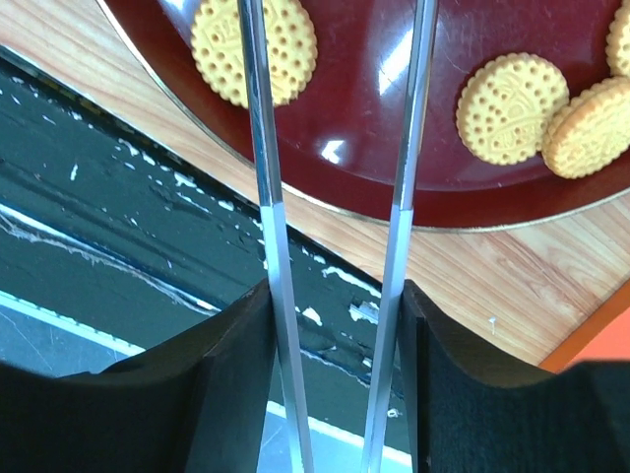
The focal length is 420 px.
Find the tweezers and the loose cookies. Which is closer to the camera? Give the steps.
Tweezers: pixel (262, 148), depth ≈ 11.4 cm
Loose cookies: pixel (513, 108), depth ≈ 18.3 cm
Depths: 11.4 < 18.3
Answer: tweezers
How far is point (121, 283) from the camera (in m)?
0.23
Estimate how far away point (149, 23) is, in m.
0.15
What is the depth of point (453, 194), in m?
0.21
